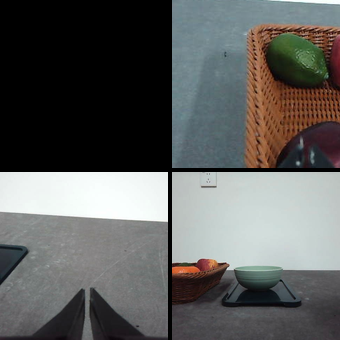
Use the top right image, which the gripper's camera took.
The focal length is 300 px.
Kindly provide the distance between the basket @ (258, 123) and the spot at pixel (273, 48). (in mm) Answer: 153
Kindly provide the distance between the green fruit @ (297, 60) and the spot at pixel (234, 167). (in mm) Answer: 138
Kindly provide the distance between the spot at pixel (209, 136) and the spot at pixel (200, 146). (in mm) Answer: 14
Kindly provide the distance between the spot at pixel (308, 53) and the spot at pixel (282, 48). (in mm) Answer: 31
